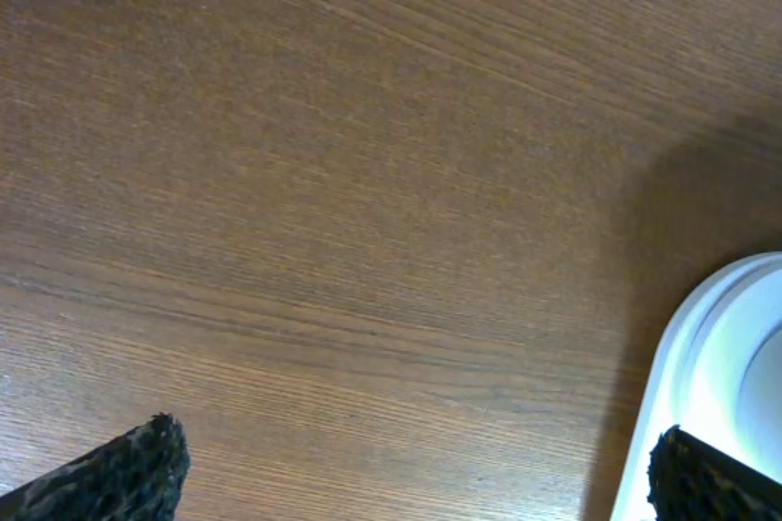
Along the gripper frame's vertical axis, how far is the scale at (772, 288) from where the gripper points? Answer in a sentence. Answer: The TCP, moving up or down in the gripper's own frame to center on the scale at (772, 288), needs to go 4.4 cm down.
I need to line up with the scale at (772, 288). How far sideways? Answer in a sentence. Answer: The off-center distance of the scale from the gripper centerline is 17.7 cm to the right.
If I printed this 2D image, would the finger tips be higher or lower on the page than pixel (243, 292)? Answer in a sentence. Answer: The finger tips are lower in the 2D image.
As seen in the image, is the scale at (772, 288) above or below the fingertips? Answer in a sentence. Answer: In the image, the scale at (772, 288) is above the fingertips.
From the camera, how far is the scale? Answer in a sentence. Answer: The estimated depth of the scale from the camera is 25.2 cm.
